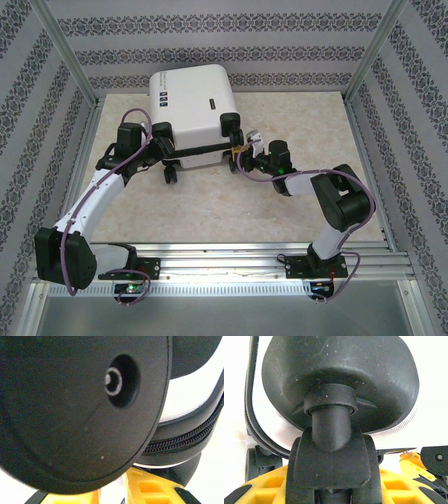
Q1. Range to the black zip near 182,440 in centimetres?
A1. 9.3 cm.

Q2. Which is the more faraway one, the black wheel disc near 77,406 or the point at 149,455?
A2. The point at 149,455.

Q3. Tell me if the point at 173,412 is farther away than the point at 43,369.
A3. Yes.

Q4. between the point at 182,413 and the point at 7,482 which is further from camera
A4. The point at 7,482.

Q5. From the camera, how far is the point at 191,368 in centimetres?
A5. 7.9 cm.

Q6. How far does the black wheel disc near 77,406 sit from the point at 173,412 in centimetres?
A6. 6.1 cm.

